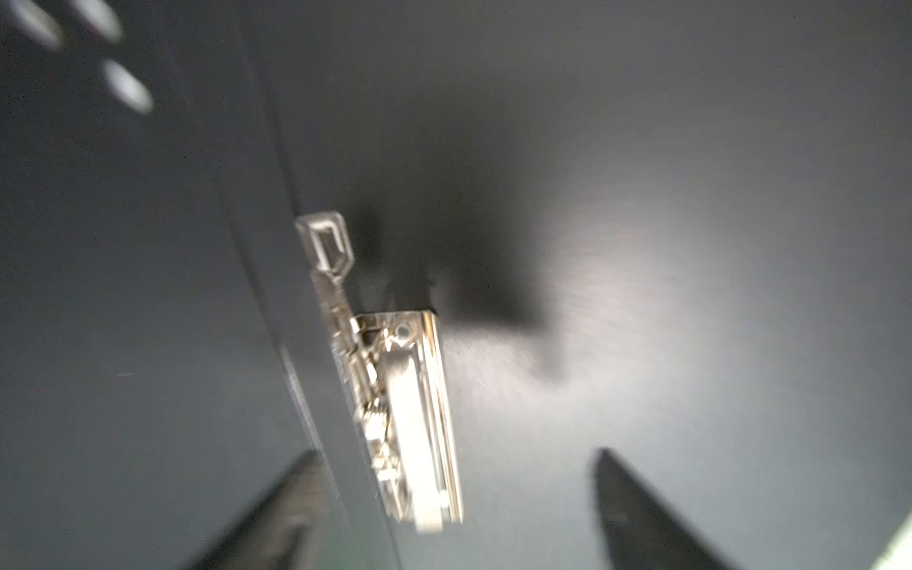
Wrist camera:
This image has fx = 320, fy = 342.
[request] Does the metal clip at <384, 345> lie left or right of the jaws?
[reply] The metal clip? left.
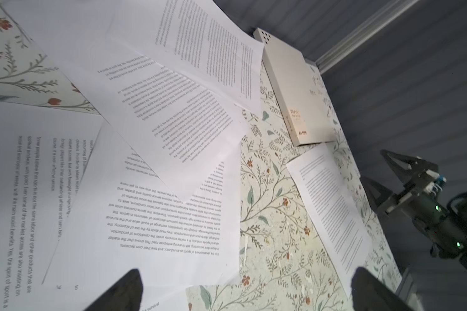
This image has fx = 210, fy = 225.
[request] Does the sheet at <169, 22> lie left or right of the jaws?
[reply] The sheet at <169, 22>? left.
